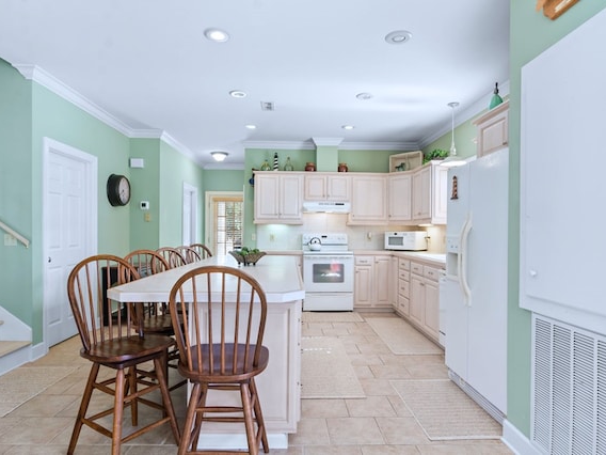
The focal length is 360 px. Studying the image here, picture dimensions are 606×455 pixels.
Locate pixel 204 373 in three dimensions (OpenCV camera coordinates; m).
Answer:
(-0.43, 0.63, 1.58)

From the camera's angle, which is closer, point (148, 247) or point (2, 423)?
point (2, 423)

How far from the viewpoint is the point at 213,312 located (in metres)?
1.93

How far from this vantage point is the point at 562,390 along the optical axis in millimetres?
1648

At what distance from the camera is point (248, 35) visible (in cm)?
274

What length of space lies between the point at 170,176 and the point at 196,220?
197 centimetres

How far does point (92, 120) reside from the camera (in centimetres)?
435

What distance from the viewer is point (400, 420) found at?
2.32 meters

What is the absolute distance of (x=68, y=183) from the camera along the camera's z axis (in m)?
3.99

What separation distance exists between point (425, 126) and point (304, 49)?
2.75 m

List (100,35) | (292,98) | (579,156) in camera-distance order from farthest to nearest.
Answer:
(292,98)
(100,35)
(579,156)

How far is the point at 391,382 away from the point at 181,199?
4.97 m

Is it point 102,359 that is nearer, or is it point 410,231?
point 102,359

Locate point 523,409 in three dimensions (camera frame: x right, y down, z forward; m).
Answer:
(1.19, 0.98, 1.96)

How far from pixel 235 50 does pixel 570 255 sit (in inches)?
107

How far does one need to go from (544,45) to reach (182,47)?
2.49m

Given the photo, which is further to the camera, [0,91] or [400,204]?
[400,204]

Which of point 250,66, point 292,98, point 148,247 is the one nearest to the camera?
point 250,66

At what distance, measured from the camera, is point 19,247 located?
3.34 metres

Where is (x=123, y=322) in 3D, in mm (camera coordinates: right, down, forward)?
(-2251, 1182, 4535)

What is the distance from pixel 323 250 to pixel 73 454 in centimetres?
430

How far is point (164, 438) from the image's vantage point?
6.84 ft

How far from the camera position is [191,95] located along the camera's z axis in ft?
13.0
